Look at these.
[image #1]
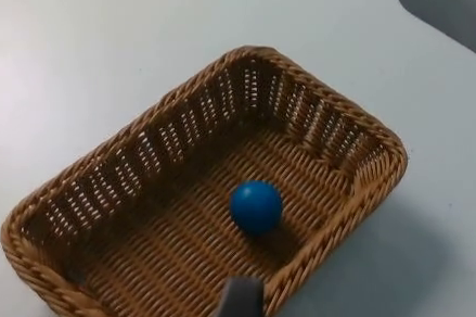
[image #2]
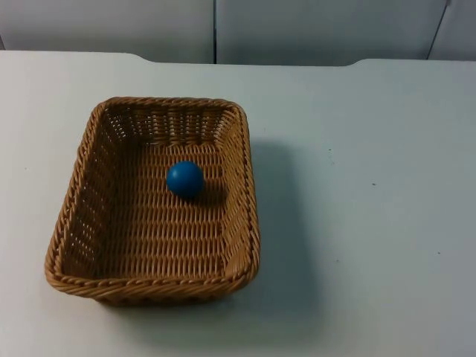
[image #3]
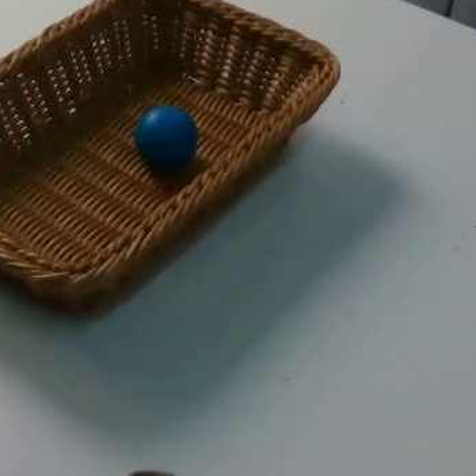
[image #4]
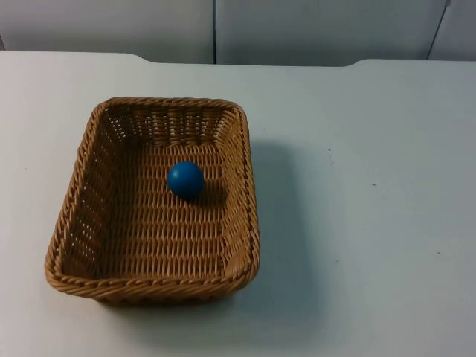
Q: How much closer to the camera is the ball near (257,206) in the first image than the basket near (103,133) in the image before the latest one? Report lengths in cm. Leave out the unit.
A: 9.9
